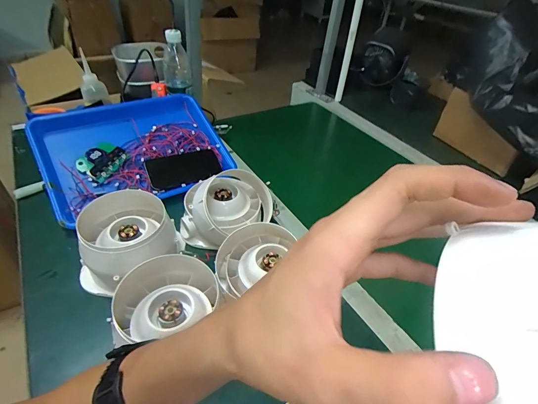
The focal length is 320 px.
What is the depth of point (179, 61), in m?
0.706
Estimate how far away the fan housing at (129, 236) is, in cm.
46.3
